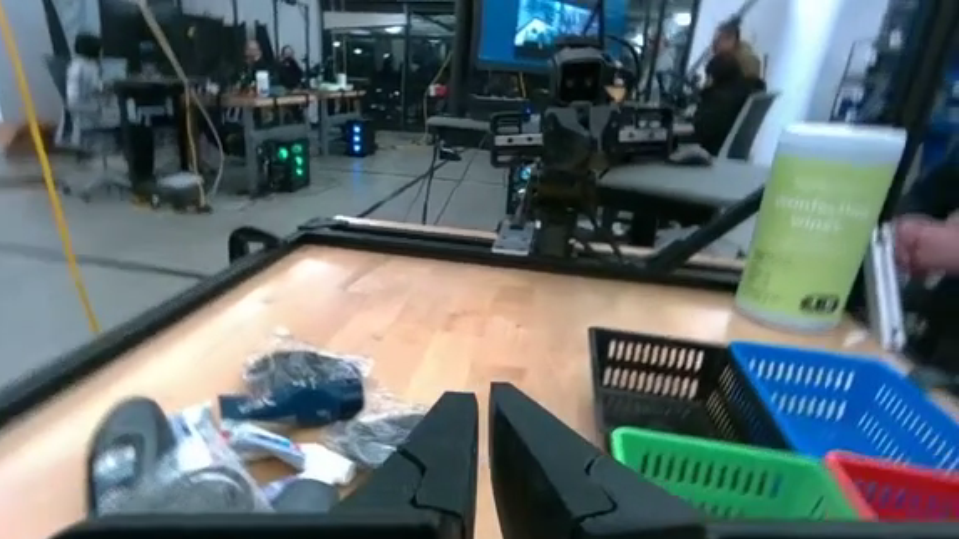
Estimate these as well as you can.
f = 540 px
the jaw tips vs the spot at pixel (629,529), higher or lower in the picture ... higher
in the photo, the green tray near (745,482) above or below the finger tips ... below
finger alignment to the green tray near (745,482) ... right by 17 cm / down by 14 cm
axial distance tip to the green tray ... 15 cm
